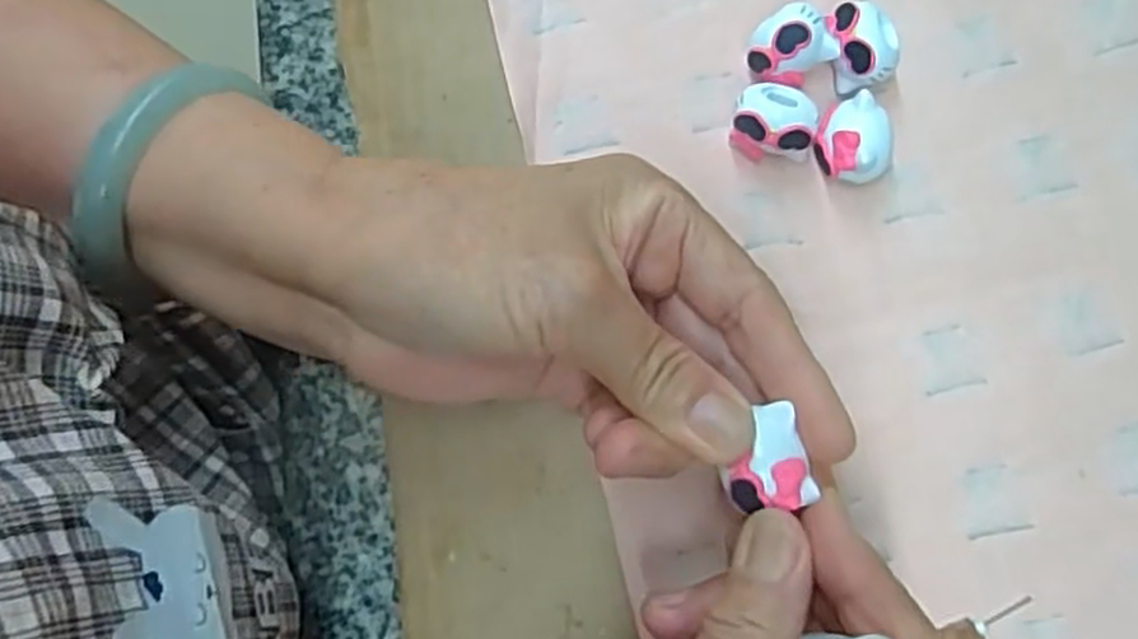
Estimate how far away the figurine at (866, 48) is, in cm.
28.3
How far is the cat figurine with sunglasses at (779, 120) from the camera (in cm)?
27.7
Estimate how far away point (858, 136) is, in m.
0.267
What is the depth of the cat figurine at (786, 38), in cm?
28.1
